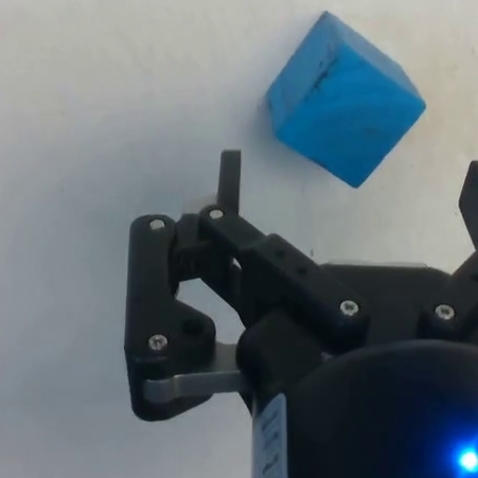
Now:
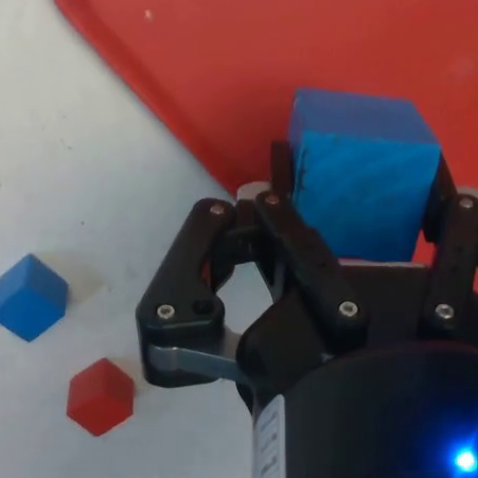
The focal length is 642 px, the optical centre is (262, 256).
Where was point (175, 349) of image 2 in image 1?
moved
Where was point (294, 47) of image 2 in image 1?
out of view
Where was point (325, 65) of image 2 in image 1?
out of view
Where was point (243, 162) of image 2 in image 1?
out of view
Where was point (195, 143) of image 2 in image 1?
out of view
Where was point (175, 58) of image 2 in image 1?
out of view
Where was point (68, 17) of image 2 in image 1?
out of view
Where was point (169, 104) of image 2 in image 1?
out of view
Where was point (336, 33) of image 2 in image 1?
out of view
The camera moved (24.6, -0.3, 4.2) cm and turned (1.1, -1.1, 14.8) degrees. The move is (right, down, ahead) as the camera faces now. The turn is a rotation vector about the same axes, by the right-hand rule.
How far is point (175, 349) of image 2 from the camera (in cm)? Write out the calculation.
In image 1: it moved, so can't triangulate
Estimated depth ≈ 15.0 cm
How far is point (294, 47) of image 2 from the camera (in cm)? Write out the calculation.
In image 1: out of view, so can't triangulate
Estimated depth ≈ 31.0 cm
